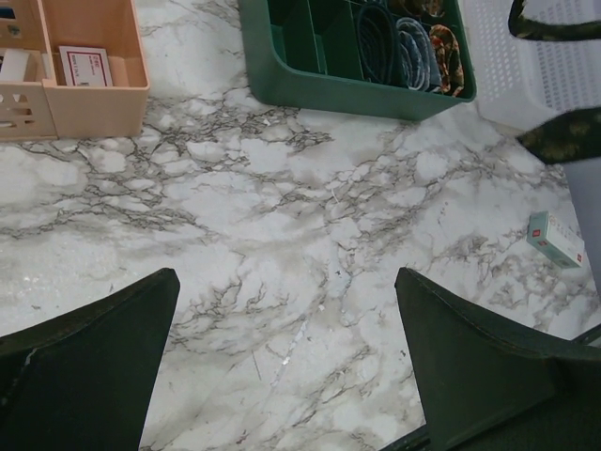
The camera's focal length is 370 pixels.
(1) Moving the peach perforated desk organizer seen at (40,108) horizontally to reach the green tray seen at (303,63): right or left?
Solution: right
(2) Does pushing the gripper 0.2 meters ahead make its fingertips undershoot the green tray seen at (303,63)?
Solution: yes
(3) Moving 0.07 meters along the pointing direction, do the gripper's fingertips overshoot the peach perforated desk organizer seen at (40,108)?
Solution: no
